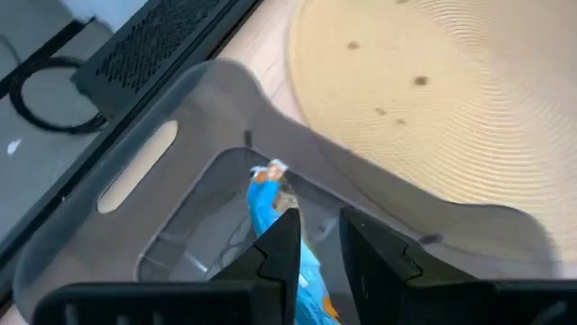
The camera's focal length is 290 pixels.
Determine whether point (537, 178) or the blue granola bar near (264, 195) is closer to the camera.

The blue granola bar near (264, 195), I think.

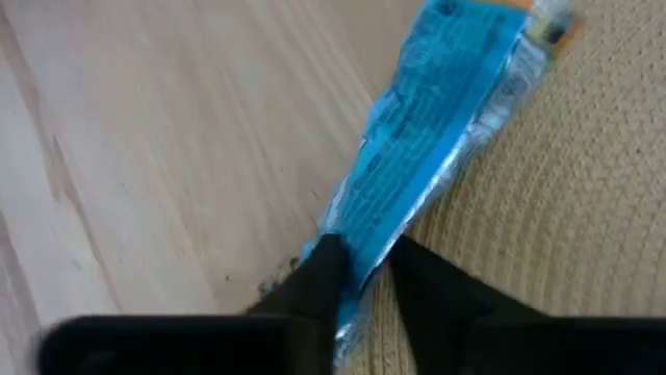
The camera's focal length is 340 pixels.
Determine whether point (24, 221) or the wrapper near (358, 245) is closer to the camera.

The wrapper near (358, 245), I think.

